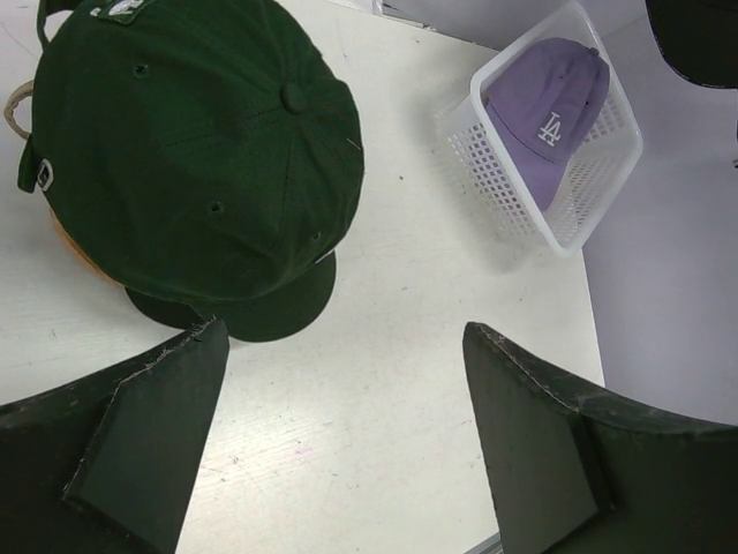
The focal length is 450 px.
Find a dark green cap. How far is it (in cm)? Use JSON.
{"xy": [193, 152], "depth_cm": 20.3}
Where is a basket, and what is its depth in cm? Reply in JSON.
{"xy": [603, 162], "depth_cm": 73.0}
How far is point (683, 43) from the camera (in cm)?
42.8
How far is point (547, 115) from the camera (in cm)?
61.9
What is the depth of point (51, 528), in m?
0.069
